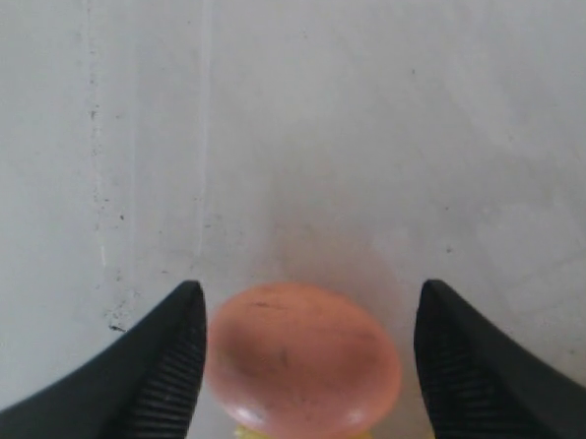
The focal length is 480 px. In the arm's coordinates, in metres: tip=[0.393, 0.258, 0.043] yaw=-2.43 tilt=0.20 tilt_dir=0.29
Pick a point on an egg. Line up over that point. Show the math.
Egg: pixel (300, 359)
Spot straight below the gripper: (318, 292)
Gap right in the image ≈ -0.002 m
Gap up in the image ≈ -0.011 m
Image right, in the arm's axes = (cos(yaw), sin(yaw)) = (cos(-2.43), sin(-2.43)) = (-0.757, -0.653)
Image up, in the arm's axes = (-sin(yaw), cos(yaw)) = (0.653, -0.757)
Move = gap right × image right + gap up × image up = -0.002 × (-0.757, -0.653) + (-0.011) × (0.653, -0.757) = (-0.006, 0.010) m
Target = tip + move = (0.393, 0.258) + (-0.006, 0.010) = (0.387, 0.268) m
Distance to move = √((-0.006)² + 0.010²) = 0.012 m
Already lined up (within 0.02 m)? 0.012 < 0.02, so yes
